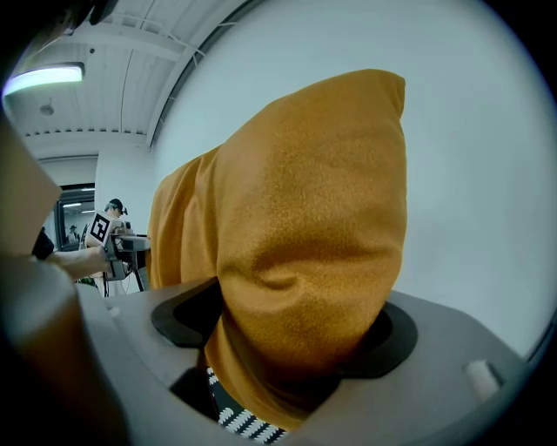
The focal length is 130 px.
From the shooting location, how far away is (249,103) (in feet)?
1.000

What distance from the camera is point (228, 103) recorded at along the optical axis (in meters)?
0.357

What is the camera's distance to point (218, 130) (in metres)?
0.392

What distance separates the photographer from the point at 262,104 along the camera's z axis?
0.287 metres

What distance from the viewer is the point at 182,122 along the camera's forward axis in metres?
0.568
